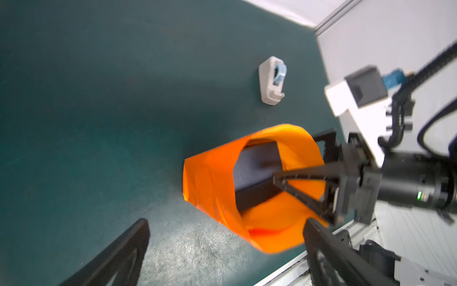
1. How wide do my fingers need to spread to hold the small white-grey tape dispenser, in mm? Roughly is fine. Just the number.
68
